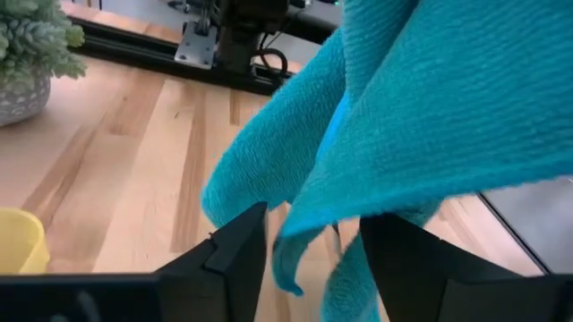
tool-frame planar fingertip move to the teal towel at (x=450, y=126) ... Right: 24 millimetres, up: 42 millimetres.
